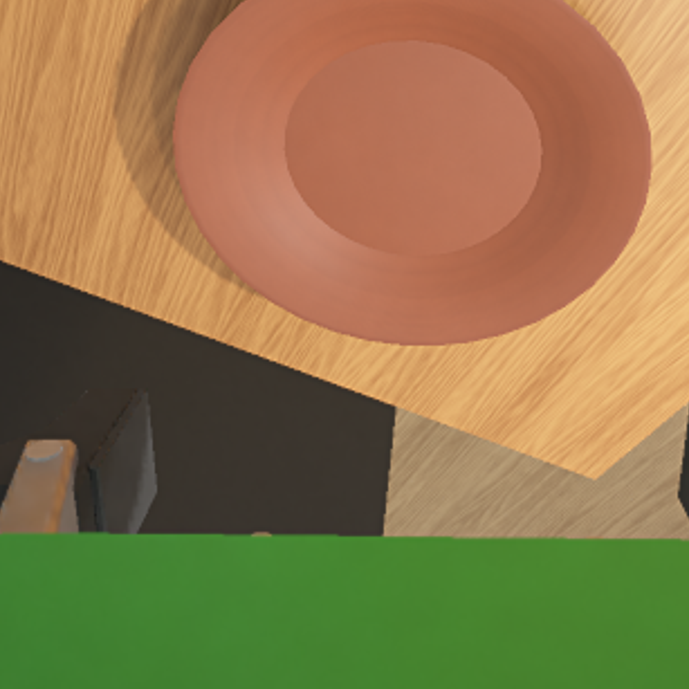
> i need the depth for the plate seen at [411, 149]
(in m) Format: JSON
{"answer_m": 0.320}
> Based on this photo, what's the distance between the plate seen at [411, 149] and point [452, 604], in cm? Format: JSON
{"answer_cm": 26.9}
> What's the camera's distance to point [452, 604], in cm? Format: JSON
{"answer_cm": 7.2}
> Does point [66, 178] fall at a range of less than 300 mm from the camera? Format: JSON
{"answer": false}
